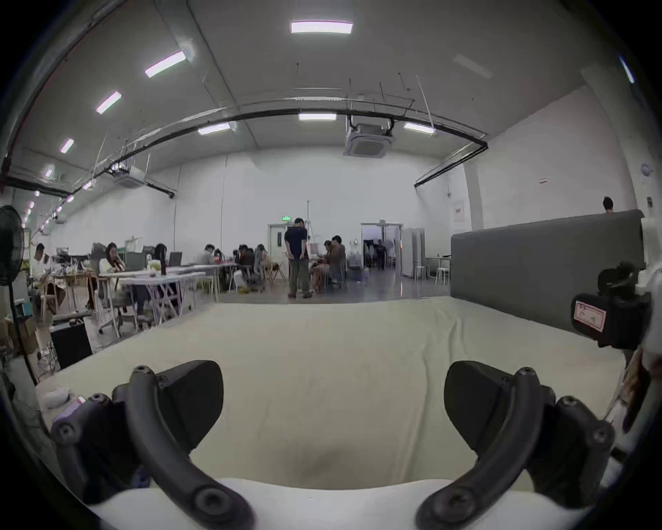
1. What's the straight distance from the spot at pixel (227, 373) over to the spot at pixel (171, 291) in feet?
5.0 feet.
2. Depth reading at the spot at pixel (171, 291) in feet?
4.8 feet.
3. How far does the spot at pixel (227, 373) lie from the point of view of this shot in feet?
1.6 feet.
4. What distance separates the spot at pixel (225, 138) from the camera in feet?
18.6 feet.
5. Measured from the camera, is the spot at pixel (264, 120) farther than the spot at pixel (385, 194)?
No.
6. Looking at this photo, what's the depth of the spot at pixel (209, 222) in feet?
22.4 feet.
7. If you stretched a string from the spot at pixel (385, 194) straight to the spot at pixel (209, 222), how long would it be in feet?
23.7 feet.
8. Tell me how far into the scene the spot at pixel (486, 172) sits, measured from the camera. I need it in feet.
18.7 feet.
